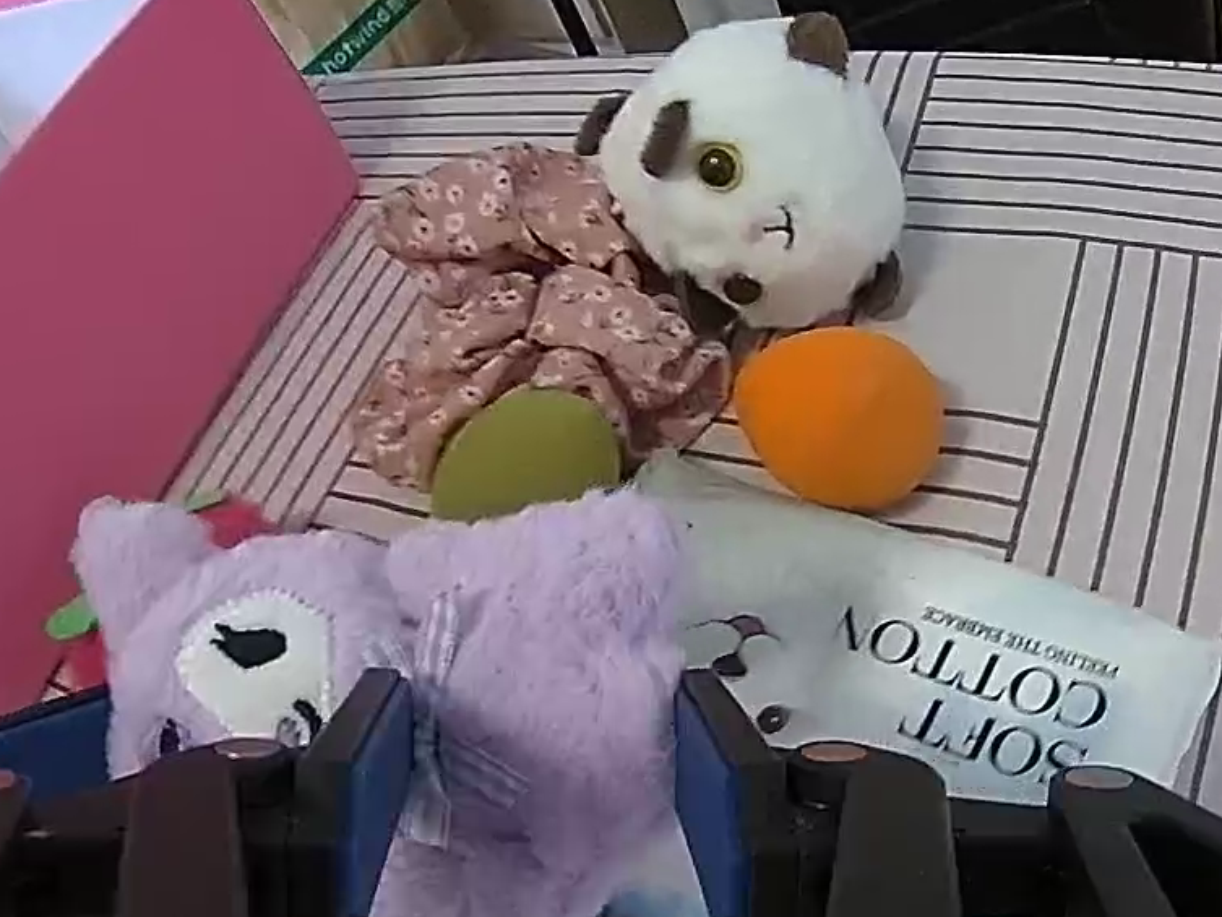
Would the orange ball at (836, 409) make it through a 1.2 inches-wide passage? no
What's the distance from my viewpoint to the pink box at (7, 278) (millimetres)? 306 millimetres
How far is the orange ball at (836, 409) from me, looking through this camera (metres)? 0.249 metres
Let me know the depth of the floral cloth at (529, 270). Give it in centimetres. 32.2 centimetres
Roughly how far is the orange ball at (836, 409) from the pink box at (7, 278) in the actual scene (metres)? 0.217 metres
